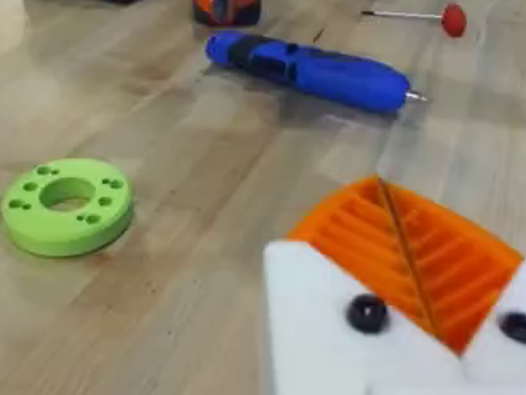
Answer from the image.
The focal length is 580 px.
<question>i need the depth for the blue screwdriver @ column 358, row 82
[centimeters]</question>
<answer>52.7</answer>
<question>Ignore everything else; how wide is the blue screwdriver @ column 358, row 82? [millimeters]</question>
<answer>42</answer>
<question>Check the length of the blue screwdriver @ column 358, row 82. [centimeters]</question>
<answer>22.1</answer>
